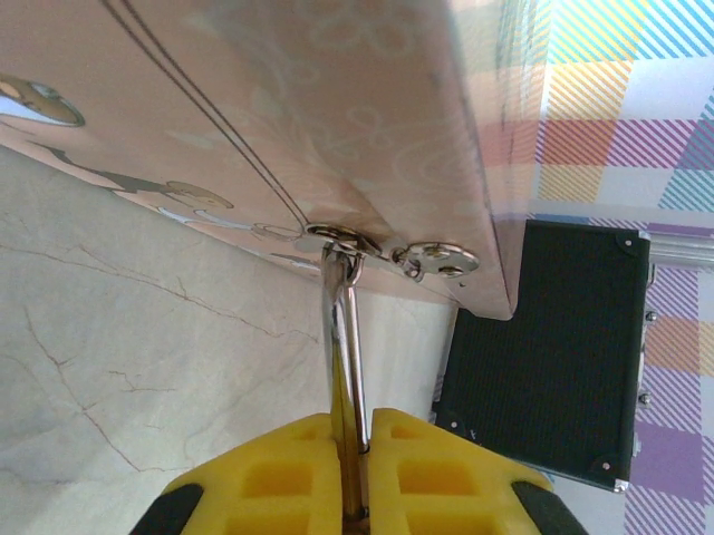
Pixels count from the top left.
Q: Pixel x=214, y=232 further away than pixel x=282, y=222? Answer yes or no.
A: Yes
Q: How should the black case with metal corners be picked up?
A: By its handle, with the lid latched
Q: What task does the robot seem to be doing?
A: Working the latch on a box
Q: depth check: the spot located at x=279, y=112 beyond pixel x=343, y=213? Answer yes or no.
A: No
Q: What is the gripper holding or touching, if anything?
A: The gripper's tips are at the metal clasp on the pink box.
Q: How far does the camera sit from pixel x=175, y=182? Round it.
A: 8cm
